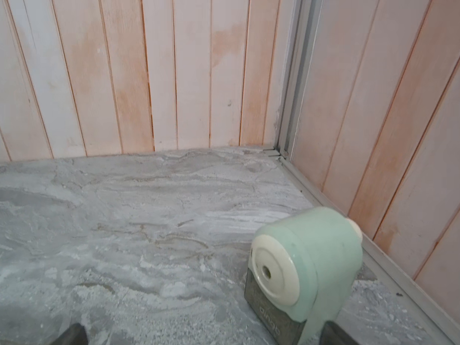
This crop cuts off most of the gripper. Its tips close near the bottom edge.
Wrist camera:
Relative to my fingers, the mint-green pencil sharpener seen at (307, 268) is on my right.
